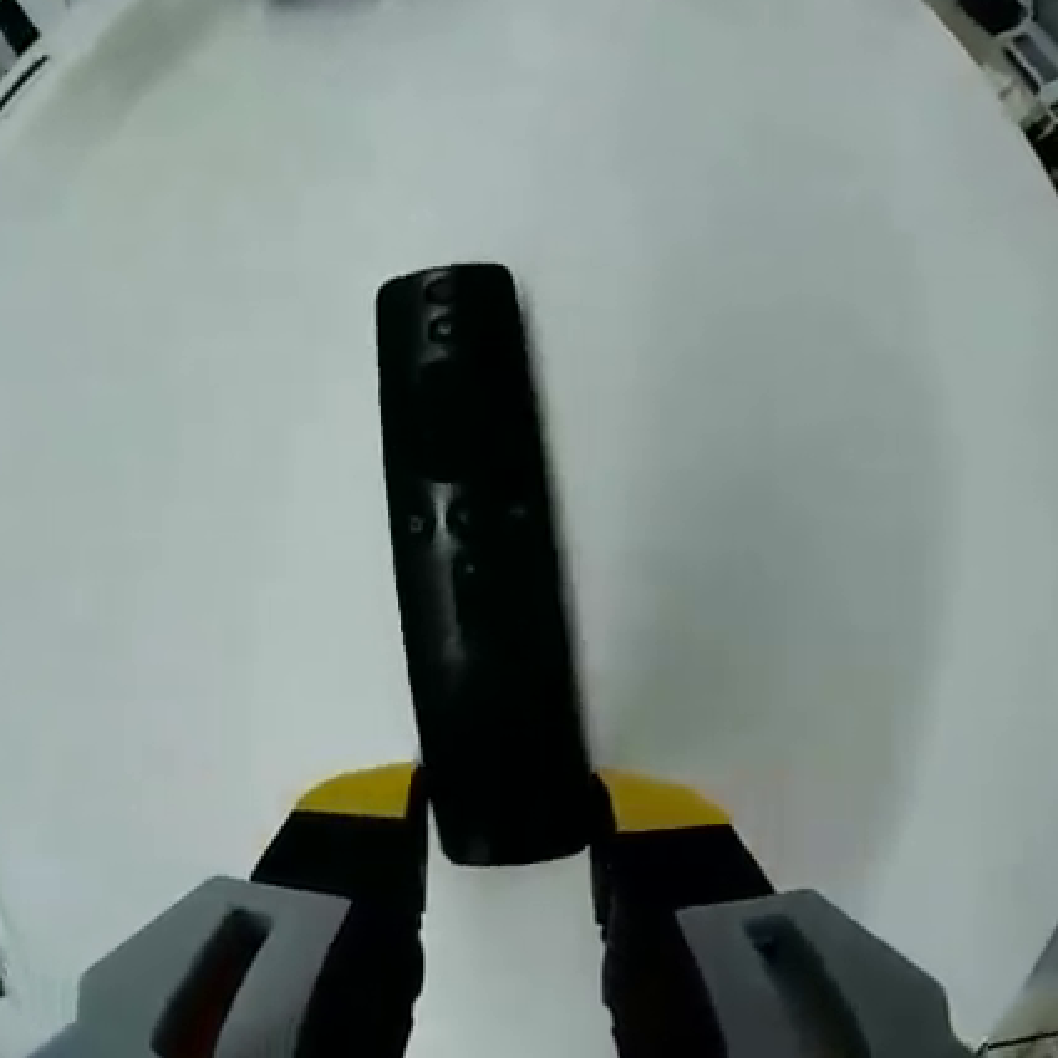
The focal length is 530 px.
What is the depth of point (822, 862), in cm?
11.5
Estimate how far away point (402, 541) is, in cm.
11.0
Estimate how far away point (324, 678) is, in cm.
12.8
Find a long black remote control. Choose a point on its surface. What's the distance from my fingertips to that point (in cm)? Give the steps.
Where the fingertips would meet: at (508, 710), depth ≈ 12.4 cm
Long black remote control: at (499, 715), depth ≈ 10.3 cm
Ahead = object depth - fingertip depth = 10.3 - 12.4 = -2.1 cm
Right of the fingertips ≈ -0.2 cm
Down from the fingertips ≈ -0.8 cm
Straight-line distance = √(ahead² + right² + down²) = √((-2.1)² + (-0.2)² + (-0.8)²) = 2.3 cm
